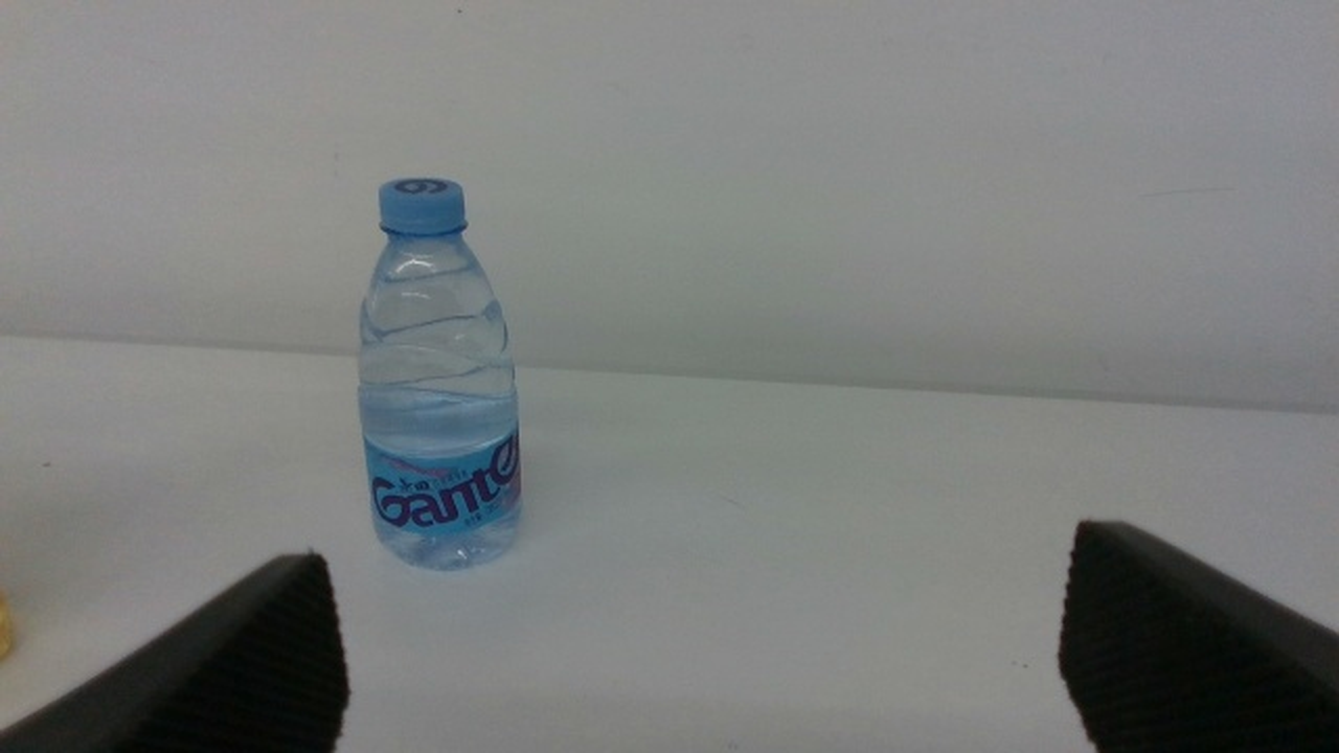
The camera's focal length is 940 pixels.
How much does the bottle measure along its longest side?
Answer: Around 17.1cm, longest side.
Please report the distance between the lens and the bottle.
Answer: About 38.8cm.
To grasp the bottle, what opening width is needed?
Answer: Something like 6.3cm.
